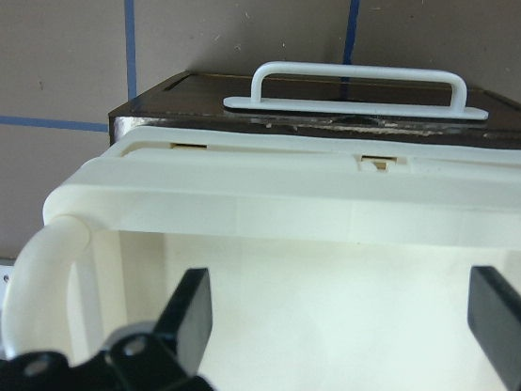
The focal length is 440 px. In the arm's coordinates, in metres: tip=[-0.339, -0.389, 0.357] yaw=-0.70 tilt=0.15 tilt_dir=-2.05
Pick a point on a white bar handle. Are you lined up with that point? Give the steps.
White bar handle: at (456, 109)
Where the gripper would land: (331, 210)
Gap right in the image: about 0.106 m
Gap up in the image: about 0.012 m
Image right, in the arm's axes = (cos(yaw), sin(yaw)) = (cos(-0.70), sin(-0.70)) = (0.765, -0.644)
Image up, in the arm's axes = (-sin(yaw), cos(yaw)) = (0.644, 0.765)
Move = gap right * image right + gap up * image up = 0.106 * (0.765, -0.644) + 0.012 * (0.644, 0.765) = (0.089, -0.059) m
Goal = tip + move = (-0.339, -0.389) + (0.089, -0.059) = (-0.250, -0.448) m
Length of the move = sqrt(0.089^2 + (-0.059)^2) = 0.107 m
Lined up (within 0.02 m)? 0.107 >= 0.02, so no
